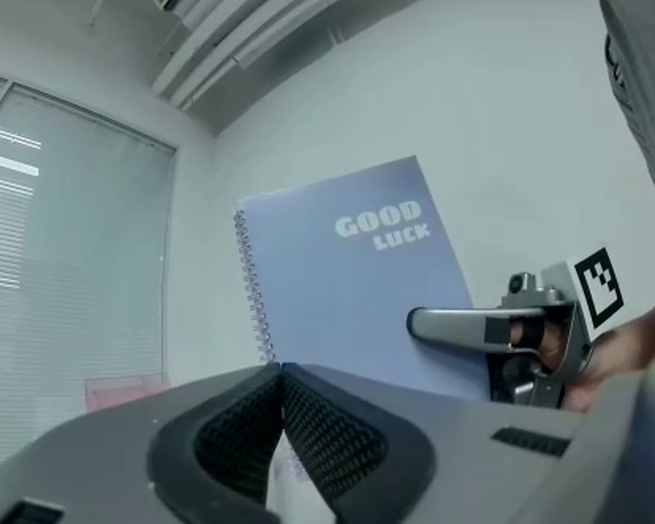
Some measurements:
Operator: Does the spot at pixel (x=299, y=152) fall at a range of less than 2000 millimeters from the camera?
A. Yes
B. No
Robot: A
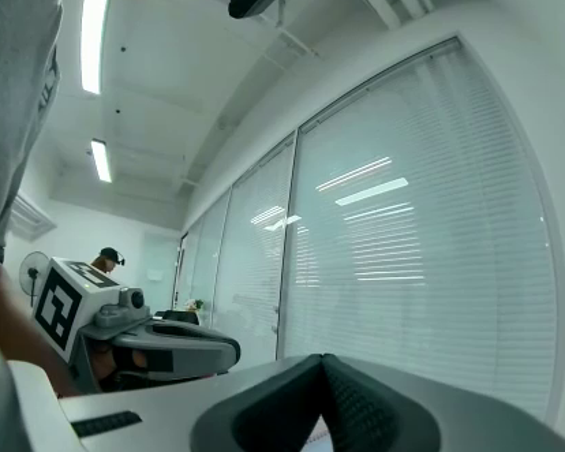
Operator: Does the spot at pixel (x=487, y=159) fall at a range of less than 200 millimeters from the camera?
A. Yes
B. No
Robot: B
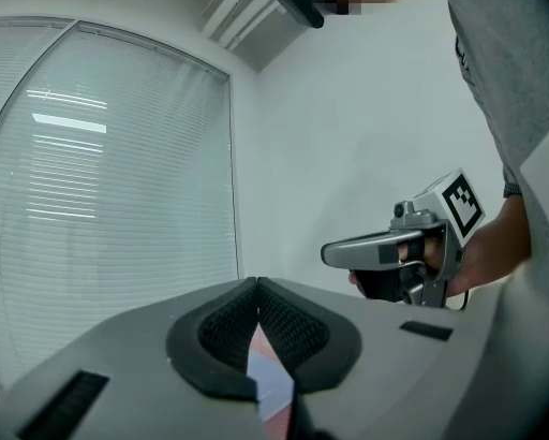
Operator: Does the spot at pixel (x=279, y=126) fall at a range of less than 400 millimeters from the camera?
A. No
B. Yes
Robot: A
